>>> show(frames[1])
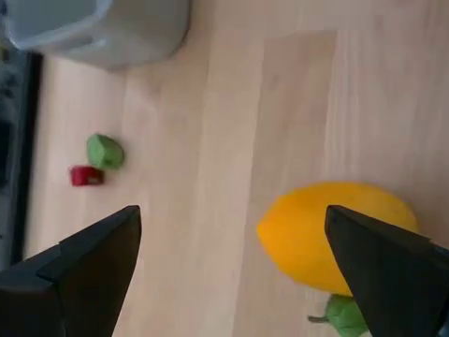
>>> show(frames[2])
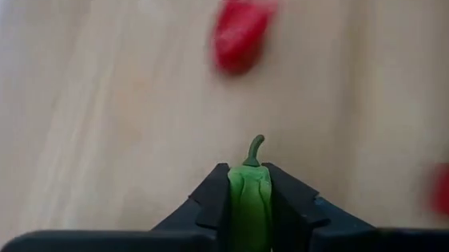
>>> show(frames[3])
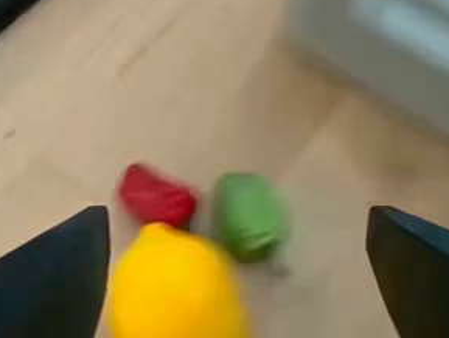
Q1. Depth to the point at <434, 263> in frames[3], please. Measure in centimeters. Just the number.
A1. 8.6

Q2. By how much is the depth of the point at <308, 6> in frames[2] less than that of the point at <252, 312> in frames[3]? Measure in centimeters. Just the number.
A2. 6.9

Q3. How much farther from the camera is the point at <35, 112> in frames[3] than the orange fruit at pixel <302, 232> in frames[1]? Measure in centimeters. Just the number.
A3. 8.7

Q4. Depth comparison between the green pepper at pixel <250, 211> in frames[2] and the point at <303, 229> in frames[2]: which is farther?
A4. green pepper at pixel <250, 211> in frames[2]

